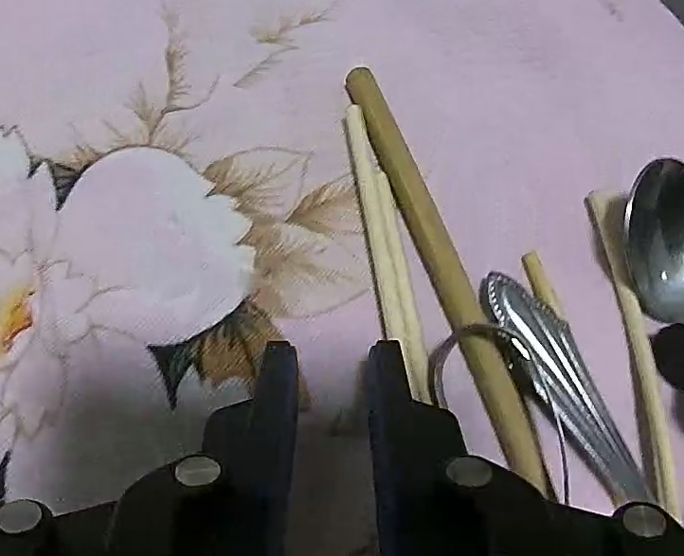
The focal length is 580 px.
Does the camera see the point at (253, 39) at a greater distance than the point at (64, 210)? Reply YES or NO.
YES

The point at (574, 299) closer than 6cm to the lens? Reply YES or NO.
NO

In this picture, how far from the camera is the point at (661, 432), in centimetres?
13

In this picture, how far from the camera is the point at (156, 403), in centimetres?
12

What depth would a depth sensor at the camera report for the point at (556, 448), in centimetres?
13

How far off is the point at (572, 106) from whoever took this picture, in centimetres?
18

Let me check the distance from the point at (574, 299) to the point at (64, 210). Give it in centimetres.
13

